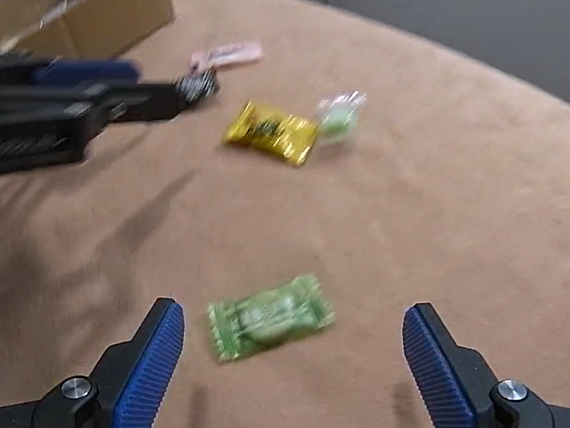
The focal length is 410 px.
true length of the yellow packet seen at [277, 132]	4.6 cm
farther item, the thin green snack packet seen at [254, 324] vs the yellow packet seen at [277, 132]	The yellow packet
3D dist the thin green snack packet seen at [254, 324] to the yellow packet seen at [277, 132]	10.2 cm
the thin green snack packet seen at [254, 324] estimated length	4.8 cm
